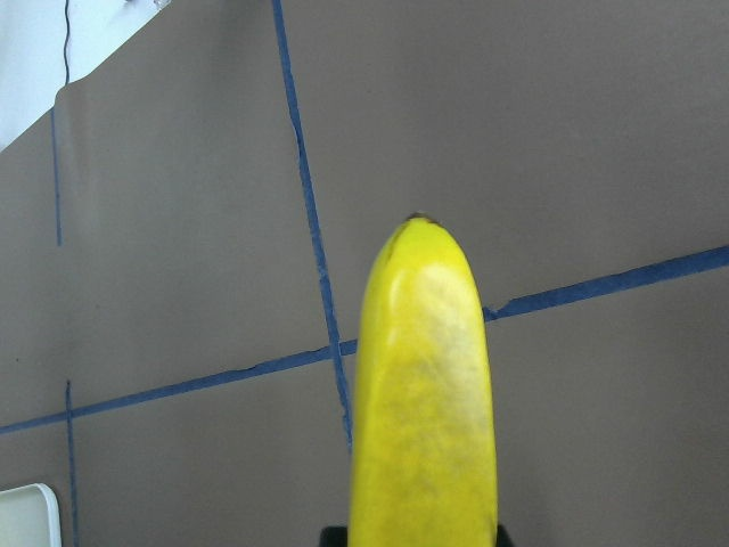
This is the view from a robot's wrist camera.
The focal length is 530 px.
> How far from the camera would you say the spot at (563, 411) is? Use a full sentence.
From where the picture was taken, the spot at (563, 411) is about 30.5 cm away.
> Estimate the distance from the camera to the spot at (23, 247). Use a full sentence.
By my estimate, the spot at (23, 247) is 71.4 cm from the camera.
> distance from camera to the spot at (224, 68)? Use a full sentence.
The spot at (224, 68) appears at a camera distance of 50.3 cm.
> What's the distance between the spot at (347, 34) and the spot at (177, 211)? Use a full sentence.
The distance of the spot at (347, 34) from the spot at (177, 211) is about 24.1 cm.
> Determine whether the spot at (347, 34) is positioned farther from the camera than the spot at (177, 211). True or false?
False
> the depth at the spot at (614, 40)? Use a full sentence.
The spot at (614, 40) lies at roughly 30.6 cm from the camera.
